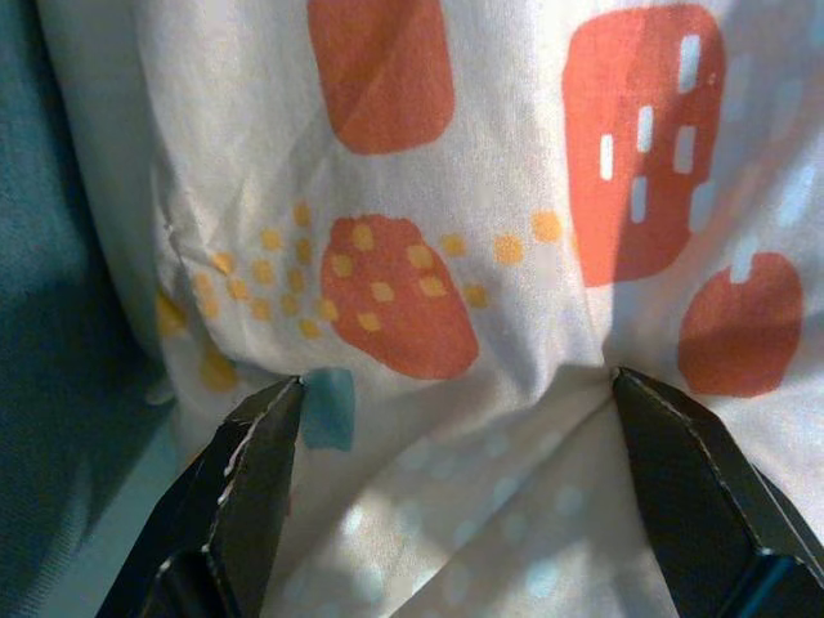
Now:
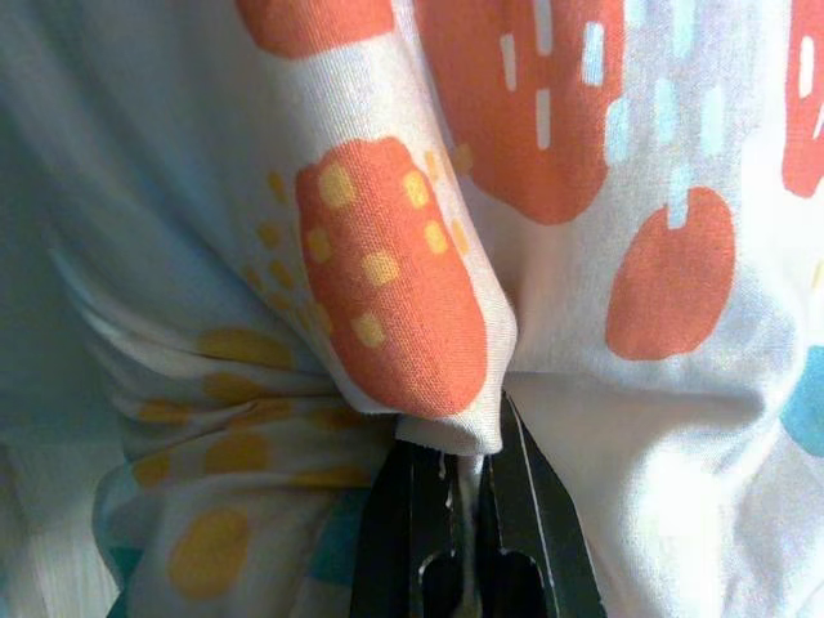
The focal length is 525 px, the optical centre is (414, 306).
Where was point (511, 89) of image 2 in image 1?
moved
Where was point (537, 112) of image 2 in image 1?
moved
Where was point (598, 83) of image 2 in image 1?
moved
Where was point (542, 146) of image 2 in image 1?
moved
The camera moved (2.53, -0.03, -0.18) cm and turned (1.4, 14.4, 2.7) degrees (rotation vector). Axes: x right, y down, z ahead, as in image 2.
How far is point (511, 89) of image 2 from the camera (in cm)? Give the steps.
Same point in image 1: it moved, so can't triangulate
Estimated depth ≈ 6.5 cm
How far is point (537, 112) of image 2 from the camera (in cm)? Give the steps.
Same point in image 1: it moved, so can't triangulate
Estimated depth ≈ 6.5 cm
